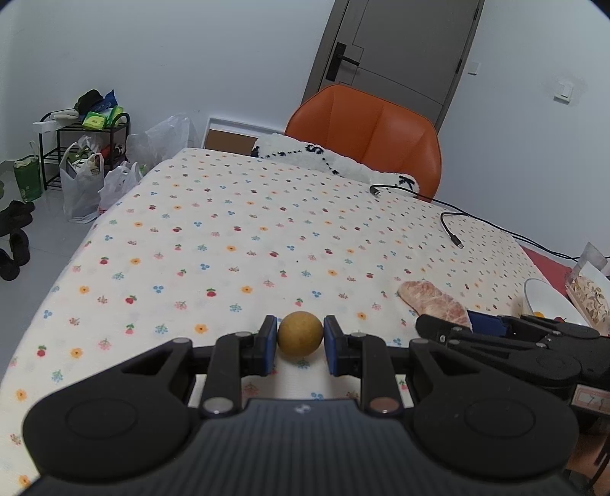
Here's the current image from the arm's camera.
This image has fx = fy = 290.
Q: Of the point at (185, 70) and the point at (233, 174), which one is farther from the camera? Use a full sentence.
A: Looking at the point at (233, 174) and the point at (185, 70), the one further back is the point at (185, 70).
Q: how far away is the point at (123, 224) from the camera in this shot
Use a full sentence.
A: The camera's distance to the point at (123, 224) comes out to 0.21 m.
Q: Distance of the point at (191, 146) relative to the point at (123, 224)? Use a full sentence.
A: The point at (123, 224) and the point at (191, 146) sit about 1.31 m from each other.
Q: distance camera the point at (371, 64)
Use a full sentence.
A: Seen from the camera, the point at (371, 64) lies at a depth of 1.31 m.
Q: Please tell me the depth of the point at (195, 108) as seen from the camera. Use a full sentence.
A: The camera's distance to the point at (195, 108) comes out to 1.38 m.
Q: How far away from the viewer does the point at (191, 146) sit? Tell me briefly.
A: The depth of the point at (191, 146) is 1.33 m.
